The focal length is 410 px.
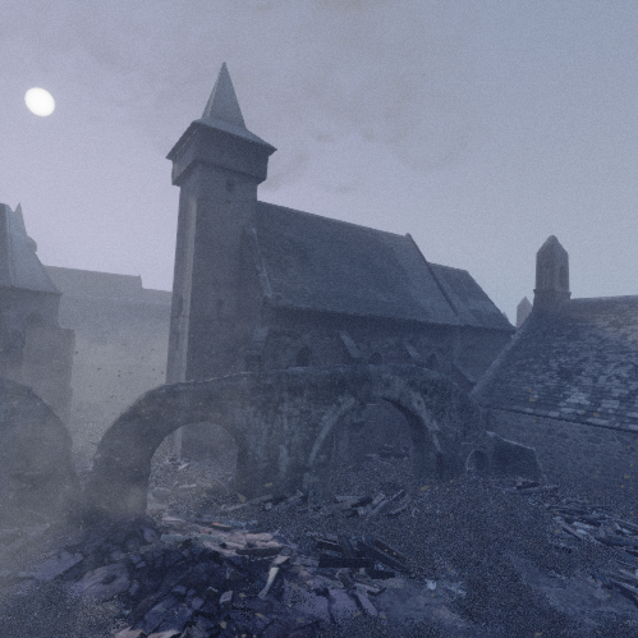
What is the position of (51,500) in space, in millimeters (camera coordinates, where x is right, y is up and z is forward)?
(-7607, -5142, 11190)

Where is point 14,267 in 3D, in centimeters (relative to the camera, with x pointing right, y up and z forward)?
(-1548, 261, 1979)

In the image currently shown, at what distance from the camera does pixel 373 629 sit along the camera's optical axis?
763cm

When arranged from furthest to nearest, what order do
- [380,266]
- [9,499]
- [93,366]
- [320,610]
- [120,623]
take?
[93,366] > [380,266] > [9,499] > [320,610] > [120,623]

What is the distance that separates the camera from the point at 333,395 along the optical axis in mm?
14732

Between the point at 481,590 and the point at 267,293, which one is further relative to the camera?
the point at 267,293

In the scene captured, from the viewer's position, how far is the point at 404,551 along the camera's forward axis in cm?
1091

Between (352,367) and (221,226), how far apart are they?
373 inches

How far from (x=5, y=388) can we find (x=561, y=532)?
17.2 m

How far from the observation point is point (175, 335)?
19.9 metres

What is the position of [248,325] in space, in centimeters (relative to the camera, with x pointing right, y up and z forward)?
(-330, -28, 1871)

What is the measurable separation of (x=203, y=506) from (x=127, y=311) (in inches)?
1264

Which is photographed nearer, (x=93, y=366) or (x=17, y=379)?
(x=17, y=379)

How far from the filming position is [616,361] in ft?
66.7

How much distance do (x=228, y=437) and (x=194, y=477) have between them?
12.7 ft

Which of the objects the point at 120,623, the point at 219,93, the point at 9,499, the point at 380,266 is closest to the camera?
the point at 120,623

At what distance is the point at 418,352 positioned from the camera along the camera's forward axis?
76.4 feet

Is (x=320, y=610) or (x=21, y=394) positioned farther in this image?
(x=21, y=394)

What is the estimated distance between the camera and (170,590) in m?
7.95

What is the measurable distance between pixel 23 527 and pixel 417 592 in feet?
31.4

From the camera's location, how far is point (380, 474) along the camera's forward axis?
17570 millimetres

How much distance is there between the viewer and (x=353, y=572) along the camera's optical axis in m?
10.1

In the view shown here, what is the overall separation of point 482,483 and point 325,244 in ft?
45.8
